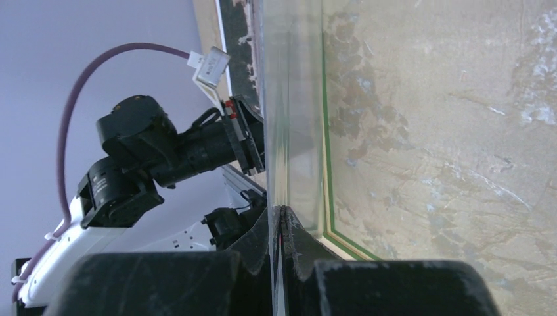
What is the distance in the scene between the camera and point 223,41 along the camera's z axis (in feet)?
1.932

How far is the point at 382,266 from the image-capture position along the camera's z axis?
0.107 ft

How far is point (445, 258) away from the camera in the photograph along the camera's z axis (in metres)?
0.285

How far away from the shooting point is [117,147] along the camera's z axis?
289mm

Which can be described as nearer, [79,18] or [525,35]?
[525,35]

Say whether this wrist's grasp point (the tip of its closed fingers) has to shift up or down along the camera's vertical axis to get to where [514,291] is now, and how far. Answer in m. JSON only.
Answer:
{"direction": "down", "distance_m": 0.083}

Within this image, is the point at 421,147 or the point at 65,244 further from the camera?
the point at 65,244

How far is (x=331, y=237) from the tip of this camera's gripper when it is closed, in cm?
32.8

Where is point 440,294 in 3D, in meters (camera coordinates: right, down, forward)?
(0.017, 0.014, 0.030)

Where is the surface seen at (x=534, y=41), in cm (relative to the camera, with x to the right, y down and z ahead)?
(16.2, -7.7, 18.2)

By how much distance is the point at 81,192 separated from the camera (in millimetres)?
341

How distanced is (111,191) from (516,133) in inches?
15.19

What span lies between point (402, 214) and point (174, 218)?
0.709 m

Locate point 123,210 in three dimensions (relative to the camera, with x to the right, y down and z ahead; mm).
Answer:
(-185, 57, 328)

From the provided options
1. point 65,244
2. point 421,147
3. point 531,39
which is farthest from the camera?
point 65,244

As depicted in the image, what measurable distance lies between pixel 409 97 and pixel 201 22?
0.591 meters

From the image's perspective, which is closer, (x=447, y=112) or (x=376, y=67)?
(x=447, y=112)

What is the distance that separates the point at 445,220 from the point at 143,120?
31.3 cm

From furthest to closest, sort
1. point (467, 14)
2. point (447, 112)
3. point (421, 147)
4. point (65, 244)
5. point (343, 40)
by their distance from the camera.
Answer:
point (65, 244) > point (343, 40) > point (421, 147) > point (447, 112) > point (467, 14)

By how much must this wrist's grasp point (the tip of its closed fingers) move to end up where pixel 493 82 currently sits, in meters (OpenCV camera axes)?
(0.156, -0.084, 0.059)

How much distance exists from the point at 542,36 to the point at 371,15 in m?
0.142

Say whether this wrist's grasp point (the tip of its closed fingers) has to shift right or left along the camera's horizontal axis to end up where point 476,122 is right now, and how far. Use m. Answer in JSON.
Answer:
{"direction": "right", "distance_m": 0.156}

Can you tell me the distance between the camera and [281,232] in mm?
102

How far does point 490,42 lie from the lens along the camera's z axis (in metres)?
0.202

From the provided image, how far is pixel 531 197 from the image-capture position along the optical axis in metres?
0.208

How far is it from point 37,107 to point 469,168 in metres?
0.802

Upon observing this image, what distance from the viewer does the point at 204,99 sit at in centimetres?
79.7
